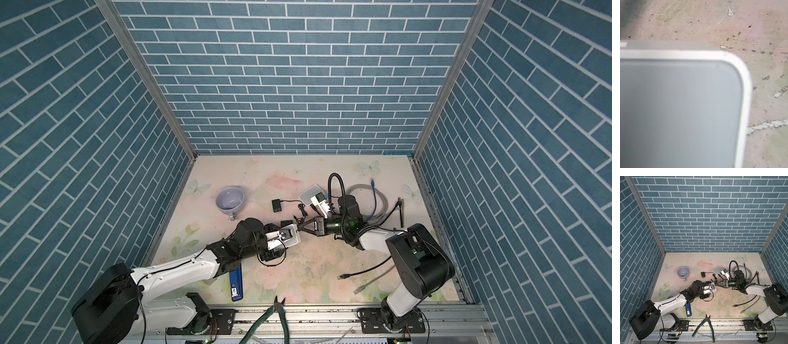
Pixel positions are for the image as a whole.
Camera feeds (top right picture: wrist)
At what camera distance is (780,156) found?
0.171 meters

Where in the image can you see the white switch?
[634,142]

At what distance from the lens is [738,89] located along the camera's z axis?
73 mm

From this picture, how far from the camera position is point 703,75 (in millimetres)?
69

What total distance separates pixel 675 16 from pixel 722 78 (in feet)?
0.488

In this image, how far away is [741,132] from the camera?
0.252 feet

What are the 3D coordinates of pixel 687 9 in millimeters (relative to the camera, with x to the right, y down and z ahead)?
(-16, -63, 206)

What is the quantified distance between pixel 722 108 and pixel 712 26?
0.449ft

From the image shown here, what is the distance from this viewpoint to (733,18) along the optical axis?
0.200 m

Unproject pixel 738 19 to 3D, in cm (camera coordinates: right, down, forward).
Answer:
(2.5, -4.9, 19.9)

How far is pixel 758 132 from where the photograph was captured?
176 mm

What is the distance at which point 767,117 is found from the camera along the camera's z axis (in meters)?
0.178

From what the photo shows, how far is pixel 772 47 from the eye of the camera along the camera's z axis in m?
0.191
